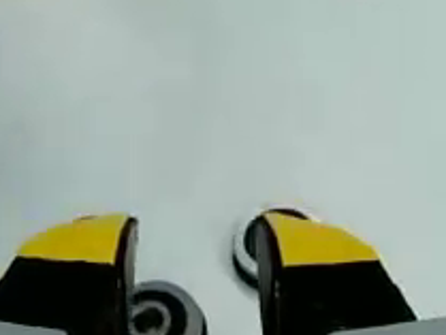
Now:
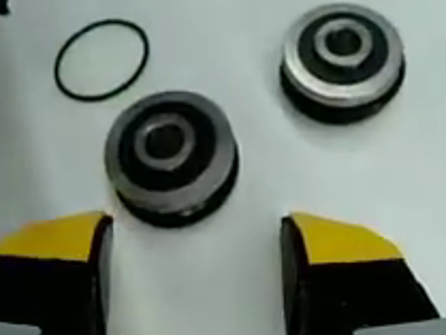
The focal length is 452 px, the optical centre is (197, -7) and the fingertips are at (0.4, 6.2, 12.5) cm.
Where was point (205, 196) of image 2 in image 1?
out of view
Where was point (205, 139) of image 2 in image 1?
[179, 316]
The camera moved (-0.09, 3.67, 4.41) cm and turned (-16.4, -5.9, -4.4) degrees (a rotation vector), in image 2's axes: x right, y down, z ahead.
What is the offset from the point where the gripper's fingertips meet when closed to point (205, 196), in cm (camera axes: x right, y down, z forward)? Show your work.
Same point in image 1: out of view, so can't triangulate
Depth: about 12.2 cm
Right of the camera: about 0.2 cm
Down from the camera: about 5.9 cm
Offset = (right, down, depth) - fingertips = (0.2, 5.9, 12.2) - (0.4, 6.2, 12.5) = (-0.2, -0.3, -0.3) cm
Would closing now pinch that exact spot? yes
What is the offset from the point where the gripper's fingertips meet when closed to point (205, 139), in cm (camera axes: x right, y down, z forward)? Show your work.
Same point in image 1: (179, 316)
Lens distortion: too large to triangulate
Depth: about 13.2 cm
Right of the camera = (x - centre x) * depth / focal length = (205 - 197) * 13.2 / 452 = 0.2 cm
Down from the camera = (y - centre y) * depth / focal length = (139 - (-7)) * 13.2 / 452 = 4.3 cm
Offset = (right, down, depth) - fingertips = (0.2, 4.3, 13.2) - (0.4, 6.2, 12.5) = (-0.2, -1.9, 0.7) cm
Would closing now pinch that exact spot? maybe
